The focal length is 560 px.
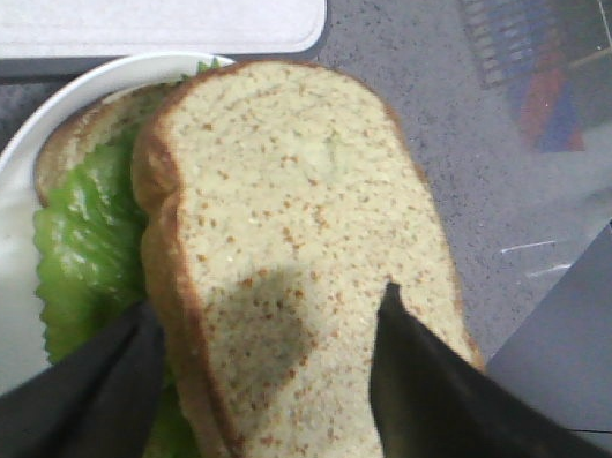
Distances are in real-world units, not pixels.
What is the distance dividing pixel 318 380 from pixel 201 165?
6.5cm

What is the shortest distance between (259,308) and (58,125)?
0.252ft

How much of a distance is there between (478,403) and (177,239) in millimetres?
77

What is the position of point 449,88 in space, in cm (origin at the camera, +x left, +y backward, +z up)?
(-9.9, -39.6, 9.7)

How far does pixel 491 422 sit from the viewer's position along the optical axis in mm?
79

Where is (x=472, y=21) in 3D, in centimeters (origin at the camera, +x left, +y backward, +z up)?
(-12.9, -44.7, 16.2)

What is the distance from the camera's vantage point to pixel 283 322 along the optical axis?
0.149m

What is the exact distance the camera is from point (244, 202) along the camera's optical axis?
0.485 feet

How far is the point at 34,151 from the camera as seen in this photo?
0.151 m

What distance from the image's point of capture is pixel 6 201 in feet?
0.479

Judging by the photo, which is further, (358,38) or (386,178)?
(358,38)

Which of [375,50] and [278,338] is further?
[375,50]

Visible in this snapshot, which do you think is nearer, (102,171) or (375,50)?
(102,171)

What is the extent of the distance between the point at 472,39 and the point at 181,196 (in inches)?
14.62

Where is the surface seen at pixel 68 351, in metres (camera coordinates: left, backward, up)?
(0.061, -0.144, -0.031)

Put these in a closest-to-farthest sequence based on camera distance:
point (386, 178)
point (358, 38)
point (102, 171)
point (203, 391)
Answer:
point (203, 391), point (102, 171), point (386, 178), point (358, 38)

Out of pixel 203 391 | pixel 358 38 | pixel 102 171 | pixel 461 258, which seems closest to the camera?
pixel 203 391

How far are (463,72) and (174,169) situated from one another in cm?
33.4

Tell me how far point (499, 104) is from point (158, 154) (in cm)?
38.5

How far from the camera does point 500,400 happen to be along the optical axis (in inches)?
3.39

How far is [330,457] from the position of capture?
0.152 m

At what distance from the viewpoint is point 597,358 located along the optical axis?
2.992 ft

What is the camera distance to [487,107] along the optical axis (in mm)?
440
